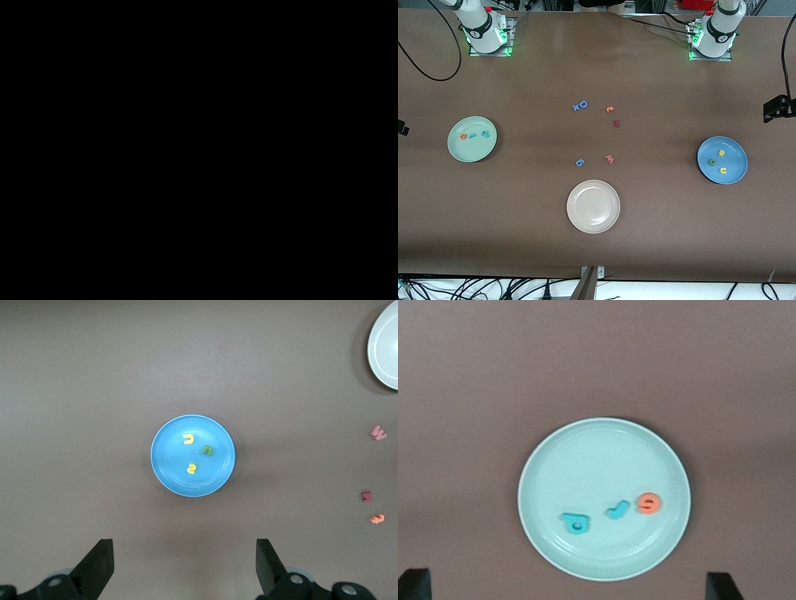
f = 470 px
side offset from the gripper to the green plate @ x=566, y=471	Left: 3.0 cm
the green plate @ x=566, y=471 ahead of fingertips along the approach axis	38.5 cm
